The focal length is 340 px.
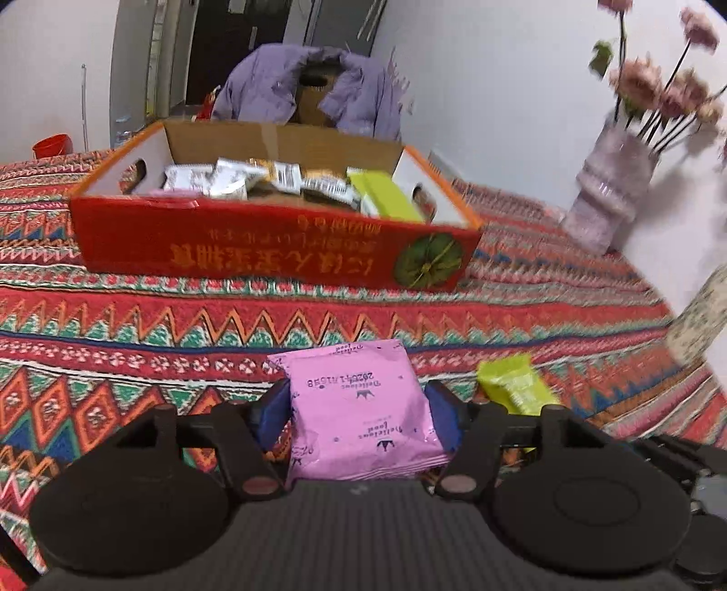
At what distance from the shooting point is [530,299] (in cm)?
32.5

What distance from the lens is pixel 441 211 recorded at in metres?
0.314

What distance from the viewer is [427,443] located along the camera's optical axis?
0.121 m

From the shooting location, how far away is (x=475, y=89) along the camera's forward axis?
1.039 meters

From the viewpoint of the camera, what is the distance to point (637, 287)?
0.460m

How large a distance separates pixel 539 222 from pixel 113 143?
2.803 m

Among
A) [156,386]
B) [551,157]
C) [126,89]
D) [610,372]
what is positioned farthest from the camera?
[126,89]

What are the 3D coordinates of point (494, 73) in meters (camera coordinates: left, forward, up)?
(-0.461, 0.921, 0.802)

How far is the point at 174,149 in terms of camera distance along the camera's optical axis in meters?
0.348

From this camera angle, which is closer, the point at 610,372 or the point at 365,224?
the point at 365,224

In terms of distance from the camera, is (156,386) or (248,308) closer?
(156,386)

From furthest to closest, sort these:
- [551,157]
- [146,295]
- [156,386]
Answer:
1. [551,157]
2. [146,295]
3. [156,386]

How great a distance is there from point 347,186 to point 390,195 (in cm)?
6.7

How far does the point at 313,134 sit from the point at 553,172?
2.240 feet

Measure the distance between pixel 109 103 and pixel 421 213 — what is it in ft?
8.647

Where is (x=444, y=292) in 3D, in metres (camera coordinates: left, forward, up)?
(-0.072, 0.293, 0.010)

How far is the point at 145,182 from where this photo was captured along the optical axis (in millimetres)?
290

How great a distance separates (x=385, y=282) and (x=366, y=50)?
2791 mm

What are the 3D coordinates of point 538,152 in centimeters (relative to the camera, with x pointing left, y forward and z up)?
(-49.2, 78.8, 42.0)

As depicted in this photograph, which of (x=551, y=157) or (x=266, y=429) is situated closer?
(x=266, y=429)

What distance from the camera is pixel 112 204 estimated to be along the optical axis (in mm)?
176

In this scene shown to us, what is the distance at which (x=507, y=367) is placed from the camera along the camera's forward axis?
0.212 metres

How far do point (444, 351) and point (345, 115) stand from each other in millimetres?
937
